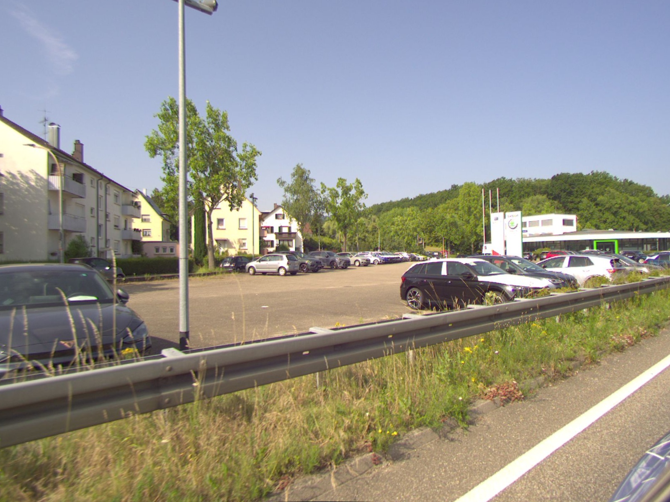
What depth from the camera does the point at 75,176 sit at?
3379cm

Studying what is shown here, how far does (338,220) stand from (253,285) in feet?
120

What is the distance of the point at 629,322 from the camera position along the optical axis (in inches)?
293

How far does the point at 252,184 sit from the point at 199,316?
1896 cm

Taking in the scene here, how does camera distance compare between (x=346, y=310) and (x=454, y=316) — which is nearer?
(x=454, y=316)

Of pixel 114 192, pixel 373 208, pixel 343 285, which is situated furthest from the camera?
pixel 373 208

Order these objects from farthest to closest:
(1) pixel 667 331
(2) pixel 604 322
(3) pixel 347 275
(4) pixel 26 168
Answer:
1. (4) pixel 26 168
2. (3) pixel 347 275
3. (1) pixel 667 331
4. (2) pixel 604 322

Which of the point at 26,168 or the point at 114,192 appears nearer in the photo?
the point at 26,168

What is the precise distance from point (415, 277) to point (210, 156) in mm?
20351

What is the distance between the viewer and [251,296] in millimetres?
14735

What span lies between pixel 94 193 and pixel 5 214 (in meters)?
10.0

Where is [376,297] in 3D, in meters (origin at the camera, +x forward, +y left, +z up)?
(15.02, -1.48, -1.60)

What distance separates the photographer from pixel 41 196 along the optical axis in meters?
29.7

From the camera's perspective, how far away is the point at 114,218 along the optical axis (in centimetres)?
4514

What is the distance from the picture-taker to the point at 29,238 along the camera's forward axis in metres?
29.5

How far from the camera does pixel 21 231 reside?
96.4ft

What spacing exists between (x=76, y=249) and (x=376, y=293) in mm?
24933

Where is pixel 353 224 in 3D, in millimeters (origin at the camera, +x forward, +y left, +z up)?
(56422, -2497, 3424)

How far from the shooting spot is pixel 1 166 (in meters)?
29.3

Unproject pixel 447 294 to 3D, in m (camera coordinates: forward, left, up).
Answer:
(11.72, -3.13, -1.16)

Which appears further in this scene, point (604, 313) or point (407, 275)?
point (407, 275)

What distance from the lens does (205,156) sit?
27993mm

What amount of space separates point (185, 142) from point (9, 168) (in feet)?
103
